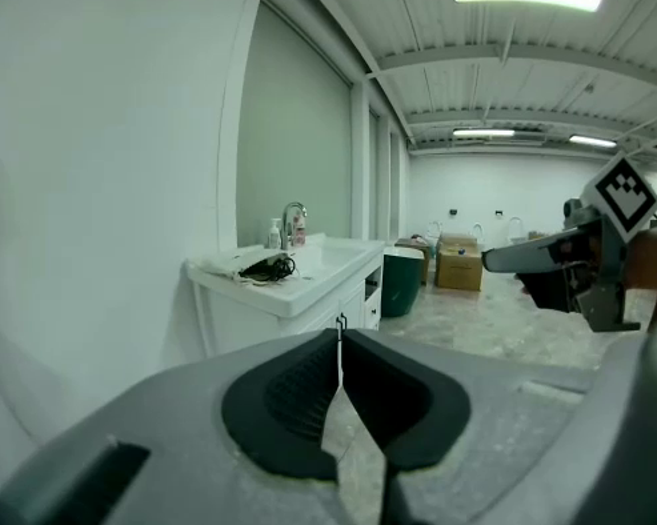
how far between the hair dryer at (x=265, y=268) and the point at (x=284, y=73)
around 1.46 meters
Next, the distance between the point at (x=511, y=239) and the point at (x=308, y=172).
around 5.23 meters
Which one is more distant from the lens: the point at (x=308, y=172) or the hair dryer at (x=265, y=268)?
the point at (x=308, y=172)
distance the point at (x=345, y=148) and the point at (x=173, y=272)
around 2.08 meters
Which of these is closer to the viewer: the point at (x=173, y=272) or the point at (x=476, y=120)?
the point at (x=173, y=272)
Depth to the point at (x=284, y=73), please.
around 1.08 meters
